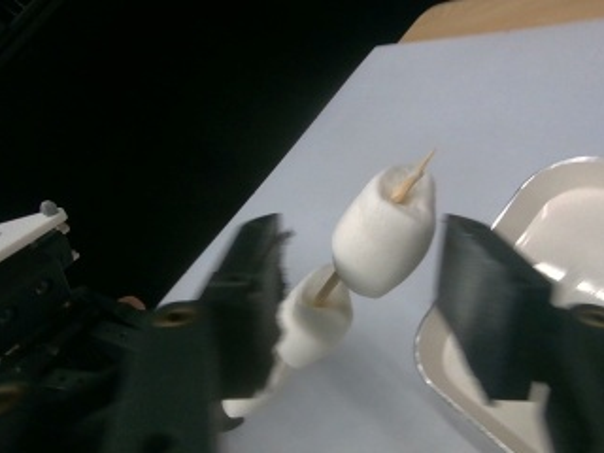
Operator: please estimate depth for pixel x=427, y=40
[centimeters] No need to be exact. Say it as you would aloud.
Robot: forty-five centimetres
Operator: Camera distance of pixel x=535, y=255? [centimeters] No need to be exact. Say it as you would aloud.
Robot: twenty-two centimetres
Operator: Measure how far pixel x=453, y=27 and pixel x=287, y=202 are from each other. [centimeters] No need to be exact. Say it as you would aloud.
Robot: twenty-eight centimetres
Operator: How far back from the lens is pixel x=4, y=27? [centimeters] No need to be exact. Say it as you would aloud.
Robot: eighty-two centimetres
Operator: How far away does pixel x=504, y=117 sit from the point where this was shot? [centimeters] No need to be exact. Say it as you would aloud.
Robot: thirty centimetres
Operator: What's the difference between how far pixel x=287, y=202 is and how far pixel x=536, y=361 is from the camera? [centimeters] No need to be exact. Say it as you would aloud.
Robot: thirty-seven centimetres
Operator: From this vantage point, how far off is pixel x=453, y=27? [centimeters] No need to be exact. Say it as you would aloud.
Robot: forty-six centimetres
